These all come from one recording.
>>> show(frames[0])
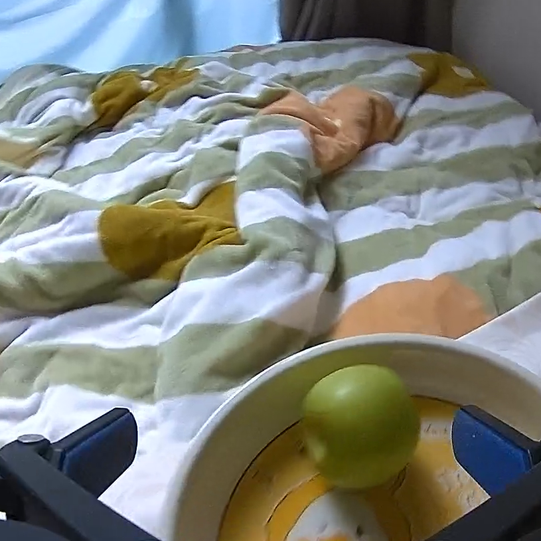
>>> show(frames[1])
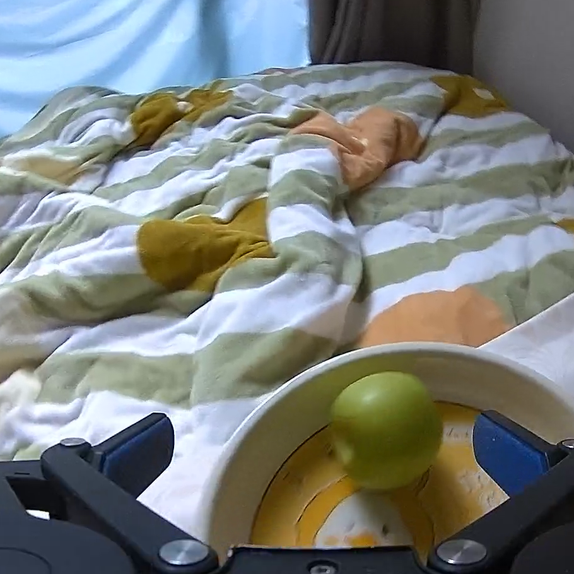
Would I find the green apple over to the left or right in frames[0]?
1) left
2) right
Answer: 2)
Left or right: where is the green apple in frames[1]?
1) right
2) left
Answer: 1)
